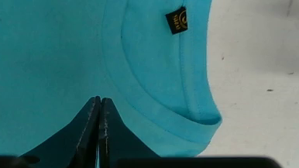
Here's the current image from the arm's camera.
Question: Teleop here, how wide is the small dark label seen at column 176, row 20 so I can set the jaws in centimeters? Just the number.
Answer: 1.4

